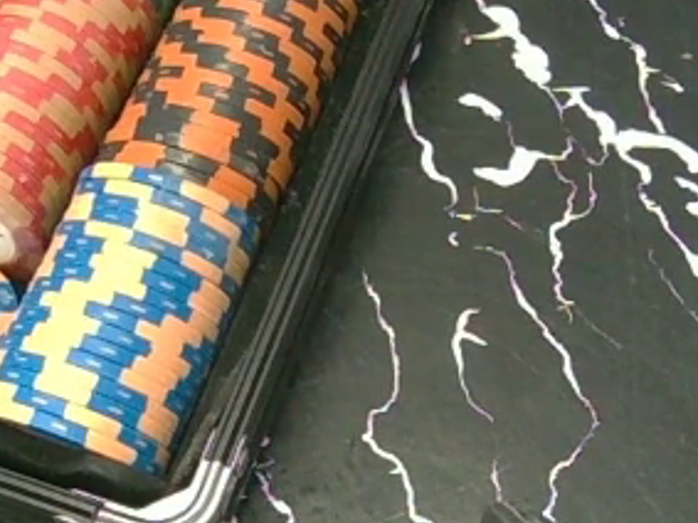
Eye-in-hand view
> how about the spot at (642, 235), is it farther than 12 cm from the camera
Yes.
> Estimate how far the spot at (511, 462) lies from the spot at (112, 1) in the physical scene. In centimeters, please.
13.4 cm.
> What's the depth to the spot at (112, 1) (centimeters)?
24.1 cm.
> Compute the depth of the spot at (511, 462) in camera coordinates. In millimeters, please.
229 mm.
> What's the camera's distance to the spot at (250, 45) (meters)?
0.230 m.
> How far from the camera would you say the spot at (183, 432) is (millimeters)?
196 mm.
